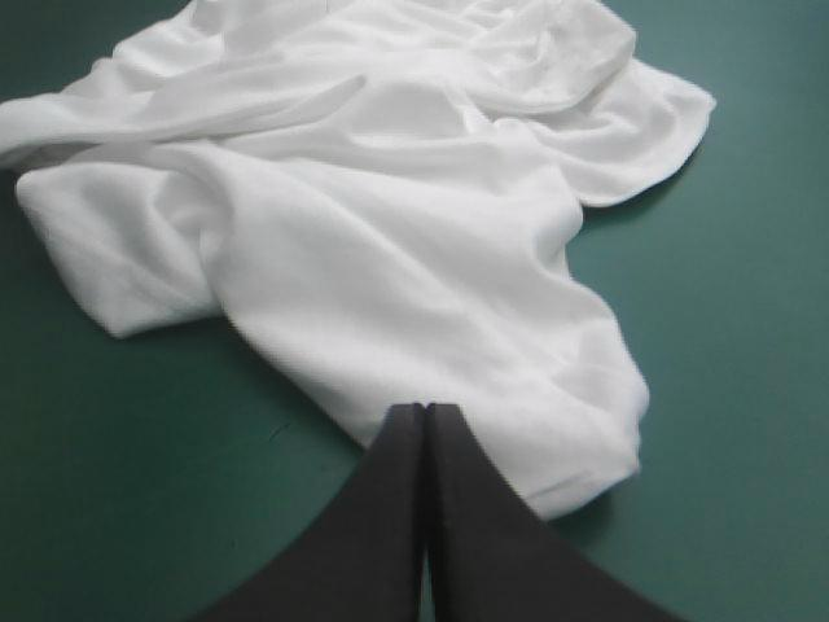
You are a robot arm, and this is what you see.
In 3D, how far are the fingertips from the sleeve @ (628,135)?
0.213 meters.
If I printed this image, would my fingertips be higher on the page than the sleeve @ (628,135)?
No.
